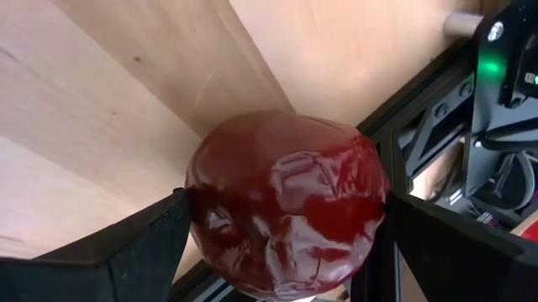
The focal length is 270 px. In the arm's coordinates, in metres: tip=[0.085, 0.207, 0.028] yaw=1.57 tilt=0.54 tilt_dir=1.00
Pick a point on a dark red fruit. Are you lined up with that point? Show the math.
Dark red fruit: pixel (286, 201)
Spot straight below the gripper: (293, 198)
Gap right in the image ≈ -0.011 m
Gap up in the image ≈ 0.017 m
Image right, in the arm's axes = (cos(yaw), sin(yaw)) = (cos(1.57), sin(1.57)) = (0.001, 1.000)
Image up, in the arm's axes = (-sin(yaw), cos(yaw)) = (-1.000, 0.001)
Move = gap right · image right + gap up · image up = -0.011 · (0.001, 1.000) + 0.017 · (-1.000, 0.001) = (-0.017, -0.011) m
Target = tip + move = (0.085, 0.207) + (-0.017, -0.011) = (0.068, 0.196) m
Length of the move = √((-0.017)² + (-0.011)²) = 0.02025 m
Lined up (within 0.02 m)? 0.02025 ≥ 0.02, so no
